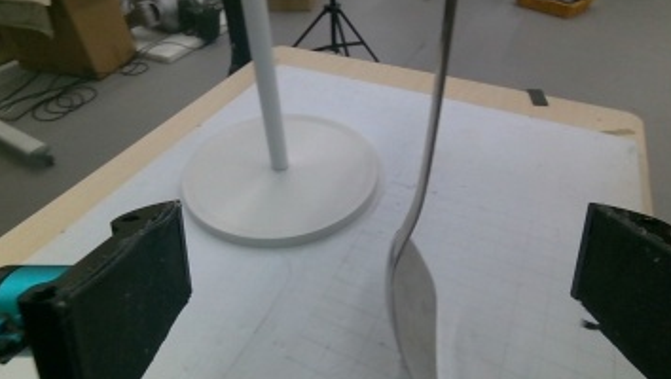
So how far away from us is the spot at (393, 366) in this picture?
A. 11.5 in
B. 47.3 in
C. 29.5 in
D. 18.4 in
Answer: A
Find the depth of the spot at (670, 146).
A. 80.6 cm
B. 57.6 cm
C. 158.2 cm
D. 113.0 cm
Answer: C
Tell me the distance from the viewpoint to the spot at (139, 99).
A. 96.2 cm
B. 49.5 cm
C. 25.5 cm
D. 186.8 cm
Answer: D
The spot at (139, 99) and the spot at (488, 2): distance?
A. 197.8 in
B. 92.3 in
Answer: B
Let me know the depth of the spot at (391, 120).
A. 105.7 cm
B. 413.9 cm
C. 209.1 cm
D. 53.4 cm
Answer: D
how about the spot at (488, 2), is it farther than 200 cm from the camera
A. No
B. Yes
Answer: B
